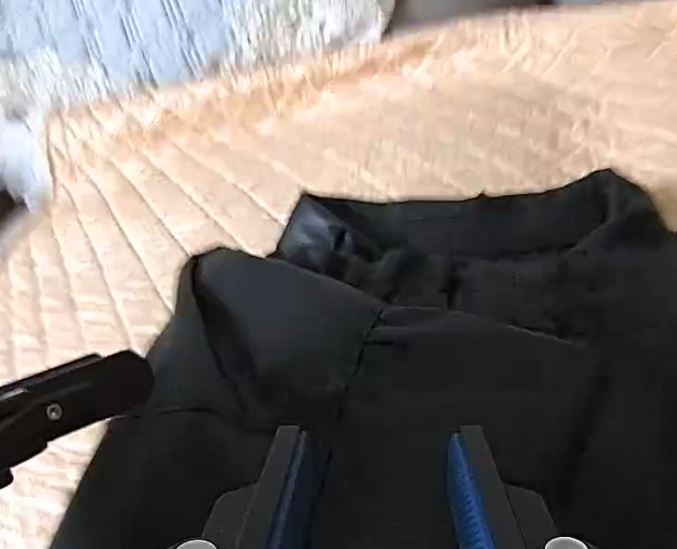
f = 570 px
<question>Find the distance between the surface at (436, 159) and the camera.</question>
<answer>36.3 centimetres</answer>
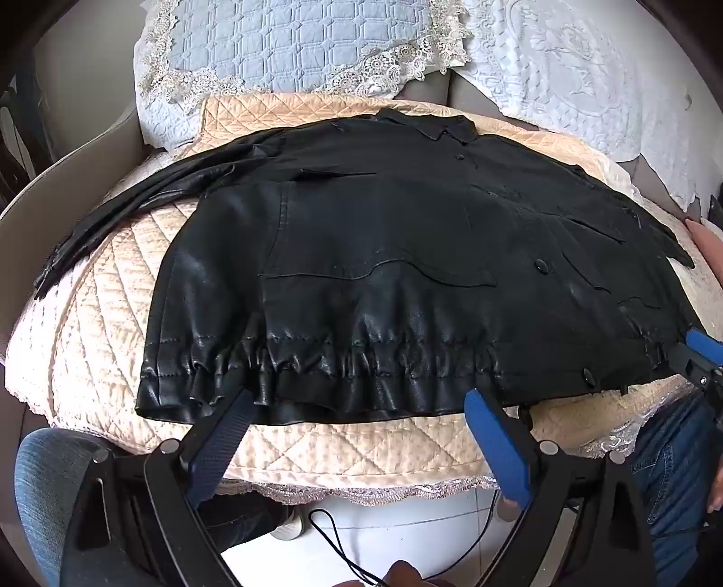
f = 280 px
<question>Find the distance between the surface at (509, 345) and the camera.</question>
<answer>14.2 centimetres</answer>
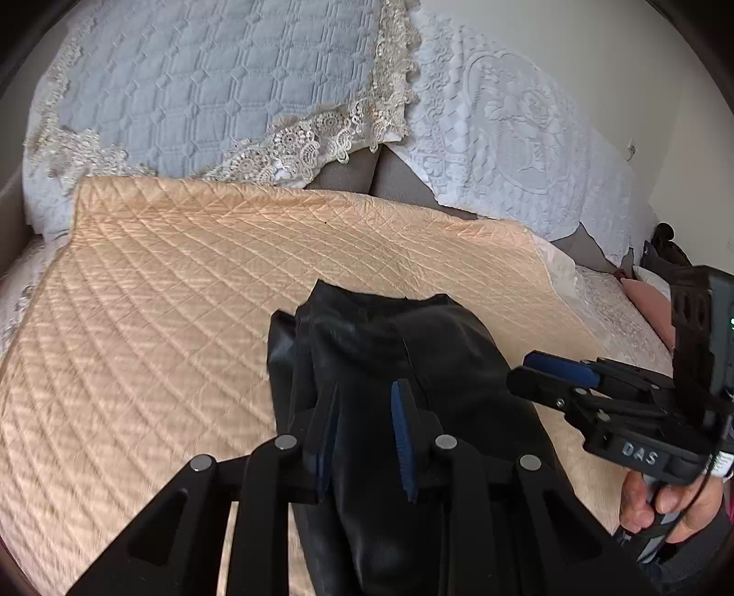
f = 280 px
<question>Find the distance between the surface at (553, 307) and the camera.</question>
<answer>43.8 centimetres</answer>
